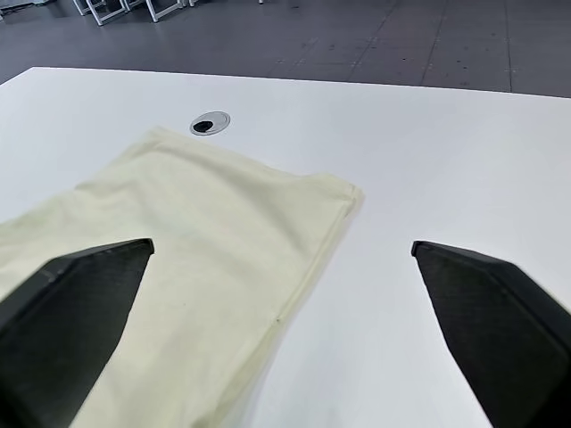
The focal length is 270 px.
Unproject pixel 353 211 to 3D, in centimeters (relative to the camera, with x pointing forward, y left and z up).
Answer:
(27.1, -6.8, 1.8)

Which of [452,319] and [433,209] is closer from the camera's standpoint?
[452,319]

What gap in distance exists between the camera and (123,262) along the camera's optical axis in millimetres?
84

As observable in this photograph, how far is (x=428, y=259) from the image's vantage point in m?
0.091

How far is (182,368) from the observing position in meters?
0.202

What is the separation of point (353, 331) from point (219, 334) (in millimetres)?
104

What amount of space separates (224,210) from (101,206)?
15.9cm

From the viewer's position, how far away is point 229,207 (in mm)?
296

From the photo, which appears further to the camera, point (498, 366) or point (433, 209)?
point (433, 209)

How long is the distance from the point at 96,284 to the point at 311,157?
0.289 metres

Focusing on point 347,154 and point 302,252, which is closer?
point 302,252

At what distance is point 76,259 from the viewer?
67 mm

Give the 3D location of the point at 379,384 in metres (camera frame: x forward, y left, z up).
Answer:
(0.181, -0.063, -0.104)

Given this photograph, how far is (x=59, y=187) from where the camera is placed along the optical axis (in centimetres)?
36.3

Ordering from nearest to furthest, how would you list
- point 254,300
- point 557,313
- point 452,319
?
point 557,313, point 452,319, point 254,300

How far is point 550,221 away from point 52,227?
511mm

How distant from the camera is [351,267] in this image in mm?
235

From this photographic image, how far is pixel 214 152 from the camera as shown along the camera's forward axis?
0.361 meters

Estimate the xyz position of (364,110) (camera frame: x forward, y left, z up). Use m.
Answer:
(0.374, -0.108, 0.165)

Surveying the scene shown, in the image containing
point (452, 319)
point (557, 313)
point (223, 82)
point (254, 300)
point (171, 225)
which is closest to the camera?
point (557, 313)

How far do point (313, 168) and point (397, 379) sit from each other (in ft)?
0.730

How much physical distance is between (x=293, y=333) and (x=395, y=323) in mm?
77

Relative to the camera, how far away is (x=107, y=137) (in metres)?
0.423
